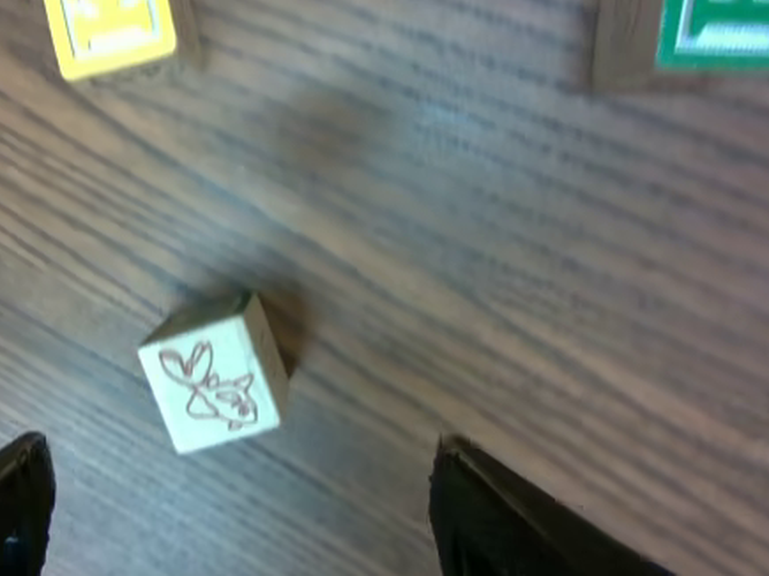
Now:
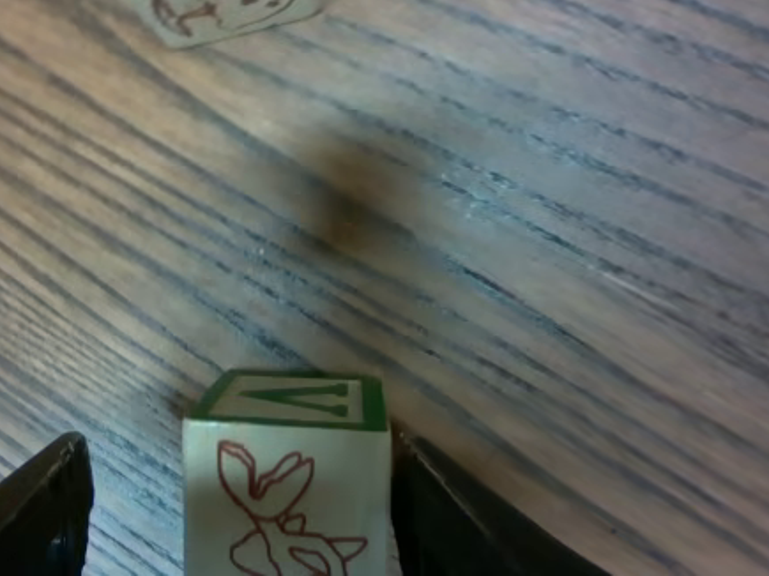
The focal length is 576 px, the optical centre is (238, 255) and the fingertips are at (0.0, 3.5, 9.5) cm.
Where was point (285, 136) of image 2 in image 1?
[183, 151]
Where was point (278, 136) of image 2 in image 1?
[178, 151]
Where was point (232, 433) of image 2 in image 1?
[164, 346]
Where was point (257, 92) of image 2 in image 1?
[164, 124]
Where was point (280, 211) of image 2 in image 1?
[182, 200]
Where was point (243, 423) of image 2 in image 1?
[168, 338]
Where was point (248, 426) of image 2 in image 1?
[171, 339]
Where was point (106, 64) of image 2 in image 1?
[64, 104]
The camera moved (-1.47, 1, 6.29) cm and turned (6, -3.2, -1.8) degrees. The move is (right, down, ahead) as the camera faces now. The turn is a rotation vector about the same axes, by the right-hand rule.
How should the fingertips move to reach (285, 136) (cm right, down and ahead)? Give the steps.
In image 1: (183, 151)
Lens distortion: small
With the camera's turn undone = (183, 151) rotated by (-6, 3.2, 1.8) degrees = (218, 211)
Disparity in y = 211 - 136 = 75 px
Pixels from centre = 211 - 255 = -44 px
Depth = (focal length * move down - pixels from centre * move ahead) / disparity = (576 * 1 - (-44) * 6.29) / 75 = (576 - (-276.76)) / 75 = 852.76 / 75 = 11.4 cm
Right of the camera = (x - centre x) * depth / focal length = (285 - 238) * 11.4 / 576 = 0.9 cm
Down from the camera = (y - centre y) * depth / focal length = (136 - 255) * 11.4 / 576 = -2.4 cm
Offset = (right, down, depth) - fingertips = (0.9, -2.4, 11.4) - (0.0, 3.5, 9.5) = (0.9, -5.9, 1.9) cm
Is that point where the fingertips would close? no
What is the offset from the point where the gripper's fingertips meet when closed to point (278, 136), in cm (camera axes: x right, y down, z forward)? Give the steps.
In image 1: (178, 151)
Lens distortion: small
With the camera's turn undone = (178, 151) rotated by (-6, 3.2, 1.8) degrees = (213, 211)
Disparity in y = 211 - 136 = 75 px
Pixels from centre = 211 - 255 = -44 px
Depth = (focal length * move down - pixels from centre * move ahead) / disparity = (576 * 1 - (-44) * 6.29) / 75 = (576 - (-276.76)) / 75 = 852.76 / 75 = 11.4 cm
Right of the camera = (x - centre x) * depth / focal length = (278 - 238) * 11.4 / 576 = 0.8 cm
Down from the camera = (y - centre y) * depth / focal length = (136 - 255) * 11.4 / 576 = -2.4 cm
Offset = (right, down, depth) - fingertips = (0.8, -2.4, 11.4) - (0.0, 3.5, 9.5) = (0.8, -5.9, 1.9) cm
Is that point where the fingertips would close? no
